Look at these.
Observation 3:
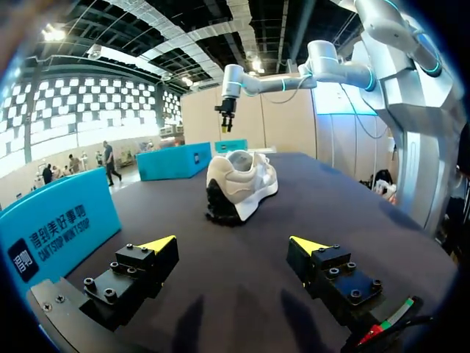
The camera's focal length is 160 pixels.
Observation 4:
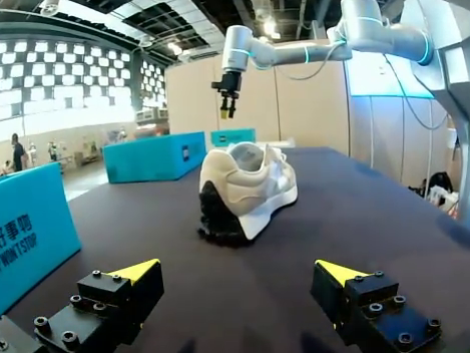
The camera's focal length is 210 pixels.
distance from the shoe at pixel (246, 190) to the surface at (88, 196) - 21.9 in
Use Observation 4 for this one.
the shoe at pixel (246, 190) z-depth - 10.7 in
